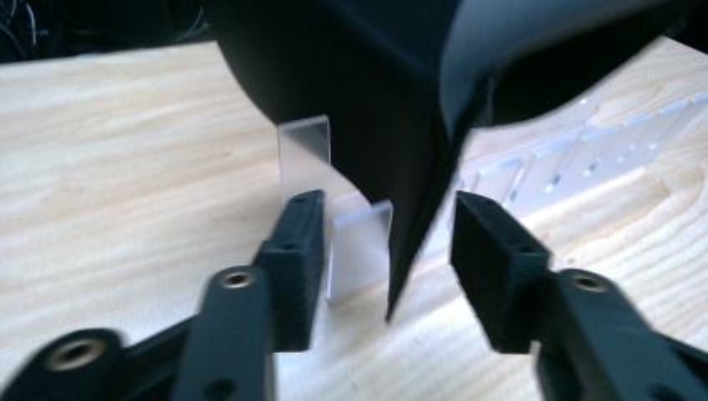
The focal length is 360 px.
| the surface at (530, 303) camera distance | 0.076 m. |
